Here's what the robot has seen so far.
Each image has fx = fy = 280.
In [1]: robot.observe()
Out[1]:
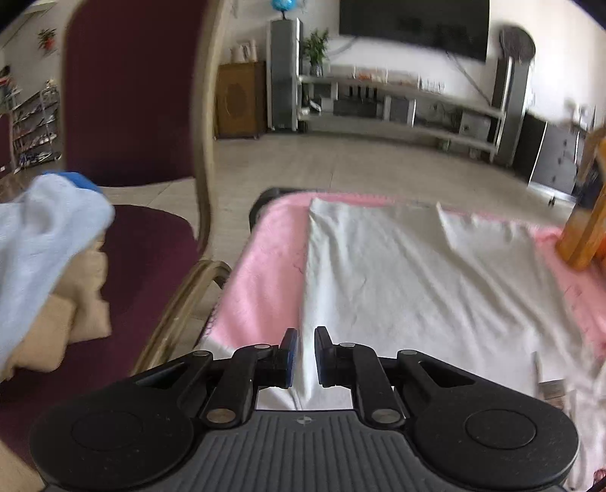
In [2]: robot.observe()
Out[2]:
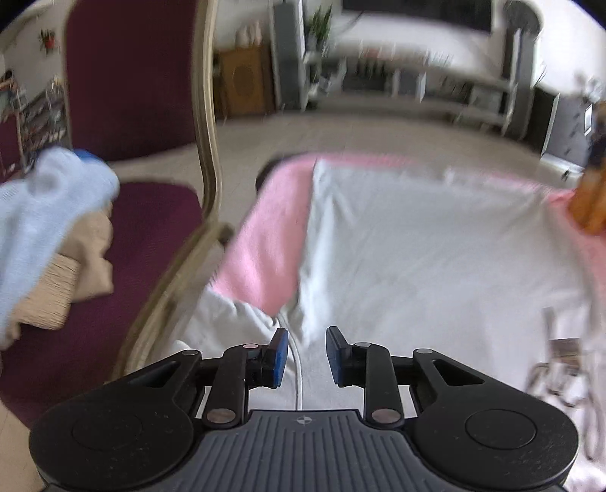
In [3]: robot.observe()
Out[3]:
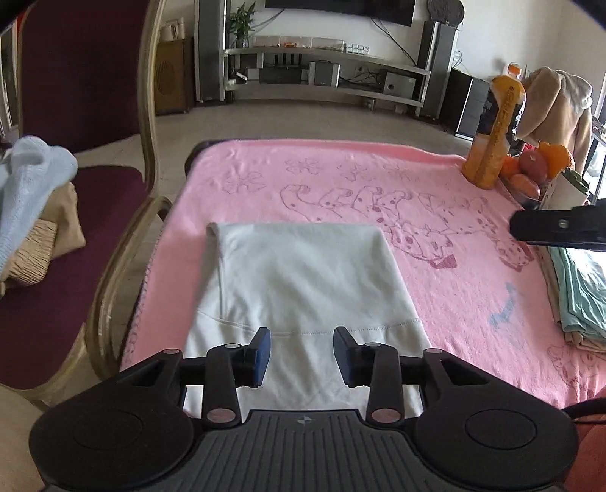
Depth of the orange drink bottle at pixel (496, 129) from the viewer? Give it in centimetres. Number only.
41.1
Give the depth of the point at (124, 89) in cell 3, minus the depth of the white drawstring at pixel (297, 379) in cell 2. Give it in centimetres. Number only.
11.1
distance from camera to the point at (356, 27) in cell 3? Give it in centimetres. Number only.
161.1
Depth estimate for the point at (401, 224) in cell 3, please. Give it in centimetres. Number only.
37.8
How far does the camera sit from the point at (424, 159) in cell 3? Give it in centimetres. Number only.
54.3
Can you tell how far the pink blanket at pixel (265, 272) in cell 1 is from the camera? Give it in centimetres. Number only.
34.2
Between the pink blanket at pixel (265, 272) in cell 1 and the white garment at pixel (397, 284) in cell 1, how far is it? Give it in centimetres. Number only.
16.1
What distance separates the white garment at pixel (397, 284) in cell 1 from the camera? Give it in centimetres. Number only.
33.0
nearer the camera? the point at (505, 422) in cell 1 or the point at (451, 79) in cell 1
point at (505, 422) in cell 1
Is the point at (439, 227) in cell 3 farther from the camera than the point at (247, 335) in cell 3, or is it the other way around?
point at (439, 227) in cell 3
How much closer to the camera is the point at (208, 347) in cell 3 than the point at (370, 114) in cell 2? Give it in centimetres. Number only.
165.7
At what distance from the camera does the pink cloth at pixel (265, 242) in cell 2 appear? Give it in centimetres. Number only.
33.9
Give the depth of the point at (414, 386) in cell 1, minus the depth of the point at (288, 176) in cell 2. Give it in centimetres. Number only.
-37.5
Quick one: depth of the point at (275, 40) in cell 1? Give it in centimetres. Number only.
152.4
